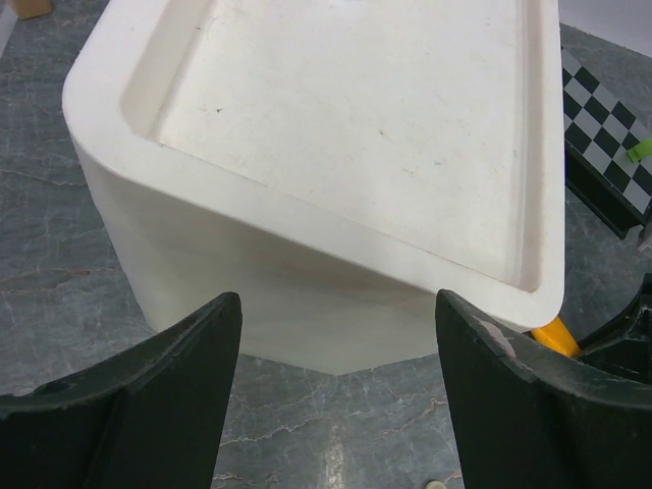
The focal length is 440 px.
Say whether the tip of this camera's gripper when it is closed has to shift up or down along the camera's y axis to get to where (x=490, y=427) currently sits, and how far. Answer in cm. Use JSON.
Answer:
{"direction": "down", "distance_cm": 2.0}

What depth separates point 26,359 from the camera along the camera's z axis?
334 mm

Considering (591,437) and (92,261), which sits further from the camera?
(92,261)

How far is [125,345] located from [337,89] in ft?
0.901

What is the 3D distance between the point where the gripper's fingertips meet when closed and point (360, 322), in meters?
0.067

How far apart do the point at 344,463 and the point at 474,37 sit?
33.5 centimetres

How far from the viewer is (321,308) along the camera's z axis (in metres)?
0.201

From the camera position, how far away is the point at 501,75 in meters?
0.233

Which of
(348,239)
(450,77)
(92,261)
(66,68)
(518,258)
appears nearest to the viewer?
(348,239)

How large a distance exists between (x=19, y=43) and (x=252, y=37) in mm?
350

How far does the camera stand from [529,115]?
0.224 metres

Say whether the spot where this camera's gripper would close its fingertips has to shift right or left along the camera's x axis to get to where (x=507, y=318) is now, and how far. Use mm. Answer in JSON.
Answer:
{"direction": "right", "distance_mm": 66}

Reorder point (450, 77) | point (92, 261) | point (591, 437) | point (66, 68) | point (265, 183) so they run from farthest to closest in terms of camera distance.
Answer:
point (66, 68) → point (92, 261) → point (450, 77) → point (265, 183) → point (591, 437)

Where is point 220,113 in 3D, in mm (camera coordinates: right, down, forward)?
(-42, -52, 175)

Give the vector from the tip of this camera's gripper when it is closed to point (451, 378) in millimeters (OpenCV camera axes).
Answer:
(33, 19, -24)

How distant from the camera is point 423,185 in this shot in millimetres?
193

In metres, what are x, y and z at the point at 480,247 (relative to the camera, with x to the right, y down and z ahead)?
(0.068, 0.001, 0.191)

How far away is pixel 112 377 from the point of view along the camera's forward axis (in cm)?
8.0

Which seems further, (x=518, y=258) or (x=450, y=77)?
(x=450, y=77)

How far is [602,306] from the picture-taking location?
0.514 m

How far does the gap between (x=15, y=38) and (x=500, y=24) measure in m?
0.428

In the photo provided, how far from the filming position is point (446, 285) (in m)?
0.159

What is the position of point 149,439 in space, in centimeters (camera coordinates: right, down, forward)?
(-3.1, 3.4, 7.8)

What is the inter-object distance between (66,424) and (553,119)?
23.7cm

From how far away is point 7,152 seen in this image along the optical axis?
38.0cm

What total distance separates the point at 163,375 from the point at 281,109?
129 mm
